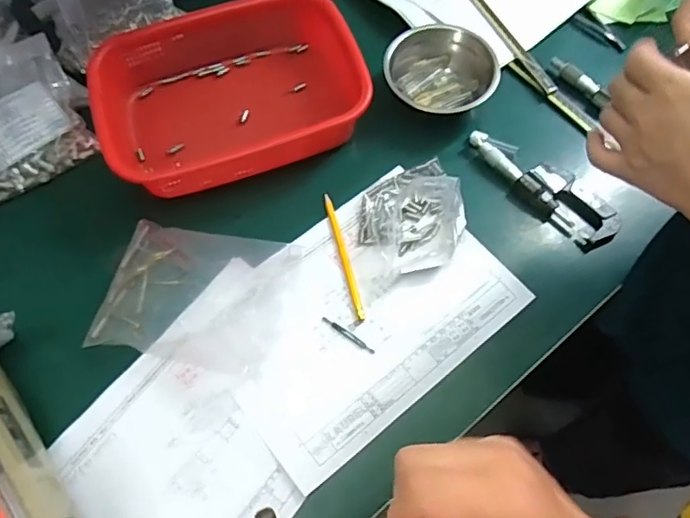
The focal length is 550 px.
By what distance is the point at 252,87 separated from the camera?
646 mm

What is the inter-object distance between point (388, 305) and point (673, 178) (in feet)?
0.94

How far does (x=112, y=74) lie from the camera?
23.36 inches

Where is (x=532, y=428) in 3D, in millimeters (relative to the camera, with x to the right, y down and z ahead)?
(353, 318, 1026)

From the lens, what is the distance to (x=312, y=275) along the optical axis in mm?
562

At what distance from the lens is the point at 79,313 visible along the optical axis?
56.3cm

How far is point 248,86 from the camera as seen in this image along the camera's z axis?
2.125 feet

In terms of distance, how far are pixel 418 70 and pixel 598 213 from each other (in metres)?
0.26

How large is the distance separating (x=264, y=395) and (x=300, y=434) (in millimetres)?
50

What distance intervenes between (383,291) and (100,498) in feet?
1.05

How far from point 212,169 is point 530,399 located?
74.0 cm

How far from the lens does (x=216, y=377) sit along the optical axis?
0.52 meters

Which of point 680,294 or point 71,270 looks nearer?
point 680,294

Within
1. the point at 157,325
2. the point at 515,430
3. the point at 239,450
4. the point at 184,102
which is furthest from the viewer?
the point at 515,430

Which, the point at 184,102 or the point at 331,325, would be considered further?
the point at 184,102

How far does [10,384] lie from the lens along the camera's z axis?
0.50 meters

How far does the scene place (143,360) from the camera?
528mm

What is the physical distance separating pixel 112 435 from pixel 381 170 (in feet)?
1.33

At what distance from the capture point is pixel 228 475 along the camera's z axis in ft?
1.61

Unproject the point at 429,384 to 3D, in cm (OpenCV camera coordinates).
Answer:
(8.1, 12.0, 52.1)

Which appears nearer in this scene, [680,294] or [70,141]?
[680,294]

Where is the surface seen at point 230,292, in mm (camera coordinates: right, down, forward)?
(-116, 34, 552)

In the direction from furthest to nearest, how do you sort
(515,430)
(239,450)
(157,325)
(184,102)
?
(515,430) → (184,102) → (157,325) → (239,450)
